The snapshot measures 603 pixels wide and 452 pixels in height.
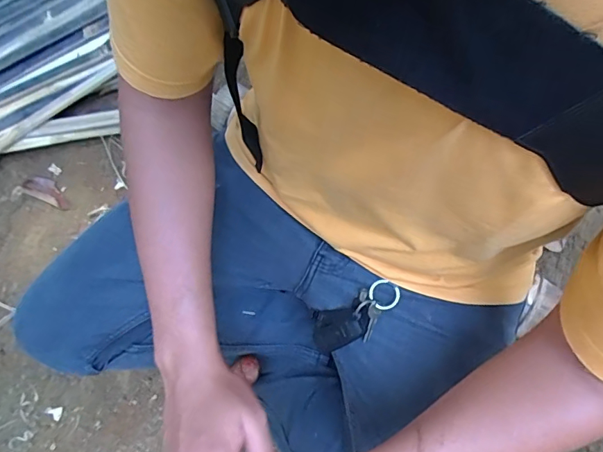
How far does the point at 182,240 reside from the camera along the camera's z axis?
403 mm

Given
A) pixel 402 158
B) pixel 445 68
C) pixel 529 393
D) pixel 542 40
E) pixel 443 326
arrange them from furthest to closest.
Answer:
pixel 443 326
pixel 529 393
pixel 402 158
pixel 445 68
pixel 542 40

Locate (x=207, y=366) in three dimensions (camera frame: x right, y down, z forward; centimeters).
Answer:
(-7.8, 11.7, 37.3)

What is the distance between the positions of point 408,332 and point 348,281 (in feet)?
0.279

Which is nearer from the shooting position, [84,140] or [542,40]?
[542,40]

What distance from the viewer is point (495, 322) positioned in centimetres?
50.0

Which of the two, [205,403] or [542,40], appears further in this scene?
[205,403]

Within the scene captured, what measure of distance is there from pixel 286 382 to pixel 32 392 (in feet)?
1.510

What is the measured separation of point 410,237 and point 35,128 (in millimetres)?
794

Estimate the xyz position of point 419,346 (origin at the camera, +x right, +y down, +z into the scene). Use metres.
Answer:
(0.129, 0.132, 0.490)

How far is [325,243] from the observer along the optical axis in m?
0.503

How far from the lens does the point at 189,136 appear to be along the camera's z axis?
0.423m

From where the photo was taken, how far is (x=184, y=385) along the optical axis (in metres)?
0.372

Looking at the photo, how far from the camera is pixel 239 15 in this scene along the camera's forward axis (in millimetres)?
297

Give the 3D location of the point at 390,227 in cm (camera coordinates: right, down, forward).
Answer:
(7.8, 0.2, 39.7)

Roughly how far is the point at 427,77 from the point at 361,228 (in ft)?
0.738

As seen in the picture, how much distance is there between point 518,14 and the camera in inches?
7.26

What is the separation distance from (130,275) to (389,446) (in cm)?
34.0

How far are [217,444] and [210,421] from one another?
0.061 ft

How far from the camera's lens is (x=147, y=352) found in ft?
1.838

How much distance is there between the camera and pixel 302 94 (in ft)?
0.975

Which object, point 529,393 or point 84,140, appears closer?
point 529,393

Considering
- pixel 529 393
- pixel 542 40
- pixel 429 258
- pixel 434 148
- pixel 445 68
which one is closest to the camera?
pixel 542 40
